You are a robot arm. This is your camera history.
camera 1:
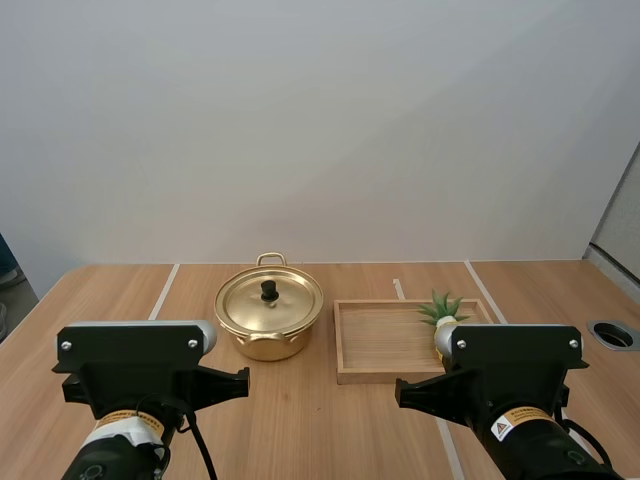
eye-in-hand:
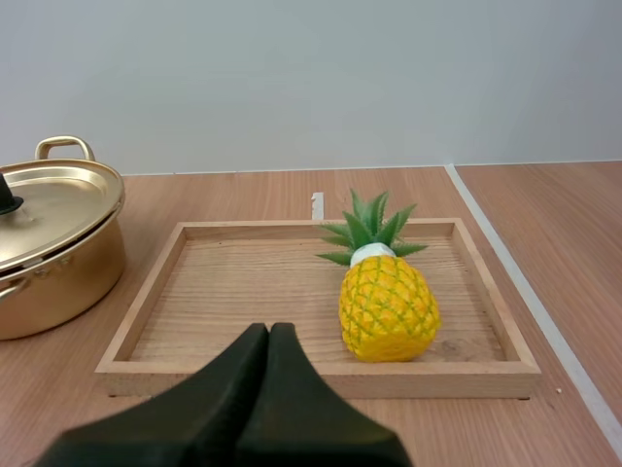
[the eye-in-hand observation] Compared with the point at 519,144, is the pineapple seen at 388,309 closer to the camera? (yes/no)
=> Yes.
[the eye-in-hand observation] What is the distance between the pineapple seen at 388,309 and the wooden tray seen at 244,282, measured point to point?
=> 13.9 centimeters.
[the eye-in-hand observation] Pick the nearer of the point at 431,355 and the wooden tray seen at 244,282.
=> The point at 431,355.
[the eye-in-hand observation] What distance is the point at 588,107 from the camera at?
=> 42.2 centimeters.
